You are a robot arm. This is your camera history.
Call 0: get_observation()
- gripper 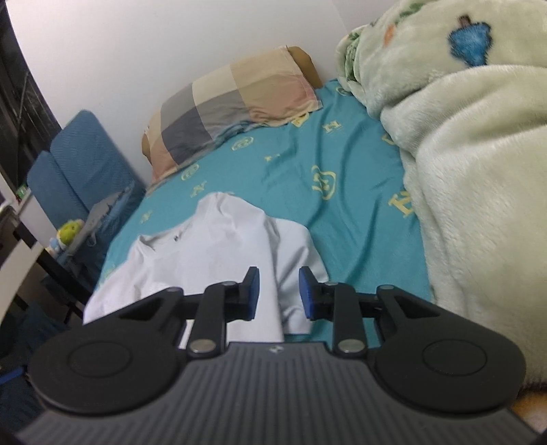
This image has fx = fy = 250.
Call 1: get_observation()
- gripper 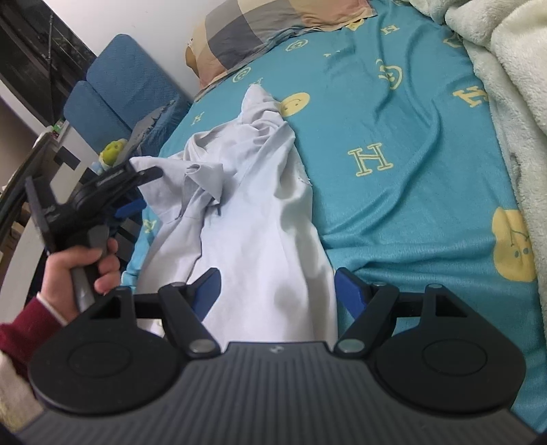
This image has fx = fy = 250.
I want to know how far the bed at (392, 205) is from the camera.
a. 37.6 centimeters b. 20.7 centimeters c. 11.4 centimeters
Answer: b.
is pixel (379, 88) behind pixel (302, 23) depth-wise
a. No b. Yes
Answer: a.
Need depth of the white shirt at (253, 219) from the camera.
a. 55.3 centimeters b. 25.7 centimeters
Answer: b.
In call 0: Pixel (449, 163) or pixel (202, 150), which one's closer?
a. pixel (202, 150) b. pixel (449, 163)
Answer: b.
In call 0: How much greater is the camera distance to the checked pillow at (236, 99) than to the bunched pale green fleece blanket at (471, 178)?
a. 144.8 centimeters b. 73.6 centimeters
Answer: b.
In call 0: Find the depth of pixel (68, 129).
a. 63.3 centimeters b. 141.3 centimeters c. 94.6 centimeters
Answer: c.
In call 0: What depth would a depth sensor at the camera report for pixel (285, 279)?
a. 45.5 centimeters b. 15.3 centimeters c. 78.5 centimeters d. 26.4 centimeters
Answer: d.
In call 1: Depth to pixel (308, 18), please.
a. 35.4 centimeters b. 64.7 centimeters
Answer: b.
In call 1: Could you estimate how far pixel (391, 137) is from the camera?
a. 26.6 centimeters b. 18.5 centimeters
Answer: a.
